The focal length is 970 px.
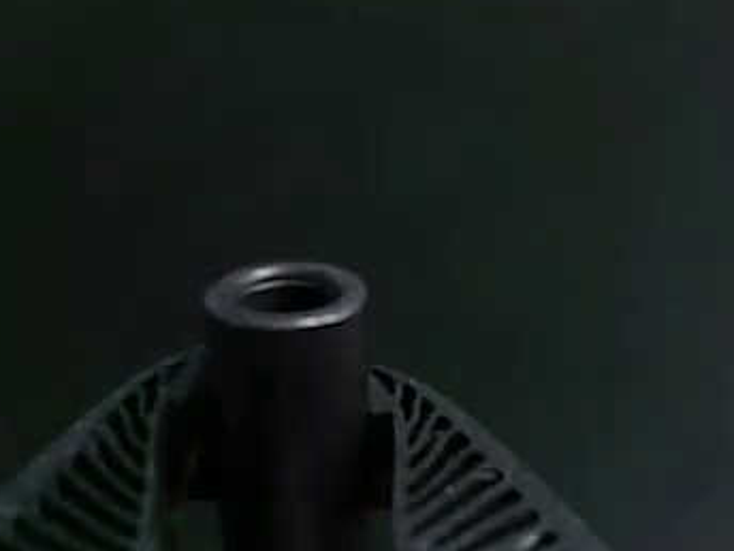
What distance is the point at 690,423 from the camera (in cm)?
25.1

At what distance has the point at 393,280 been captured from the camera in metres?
0.274

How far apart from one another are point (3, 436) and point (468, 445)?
0.160m

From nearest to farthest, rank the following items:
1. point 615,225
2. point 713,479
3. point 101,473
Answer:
point 101,473 → point 713,479 → point 615,225

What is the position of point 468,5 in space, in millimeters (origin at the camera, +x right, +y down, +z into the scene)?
(38, -101, 360)

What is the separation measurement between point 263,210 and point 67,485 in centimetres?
19.1

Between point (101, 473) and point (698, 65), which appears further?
point (698, 65)

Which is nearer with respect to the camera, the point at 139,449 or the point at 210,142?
the point at 139,449

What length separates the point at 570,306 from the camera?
0.894 feet

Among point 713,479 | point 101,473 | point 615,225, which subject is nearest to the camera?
point 101,473

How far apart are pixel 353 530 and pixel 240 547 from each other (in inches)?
0.56

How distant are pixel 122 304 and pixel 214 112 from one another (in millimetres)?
83

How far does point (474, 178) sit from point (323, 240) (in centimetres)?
5.4

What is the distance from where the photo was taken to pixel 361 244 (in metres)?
0.282

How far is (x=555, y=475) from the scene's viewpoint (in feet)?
0.787

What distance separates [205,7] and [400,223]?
12.7 cm

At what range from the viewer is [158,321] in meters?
0.259

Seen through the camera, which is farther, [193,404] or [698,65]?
[698,65]

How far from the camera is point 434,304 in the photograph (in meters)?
0.270

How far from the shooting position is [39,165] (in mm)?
296

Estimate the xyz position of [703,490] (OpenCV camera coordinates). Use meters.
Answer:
(0.079, 0.051, 0.239)

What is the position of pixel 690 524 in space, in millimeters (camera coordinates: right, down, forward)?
(75, 57, 234)

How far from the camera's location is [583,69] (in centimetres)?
33.8
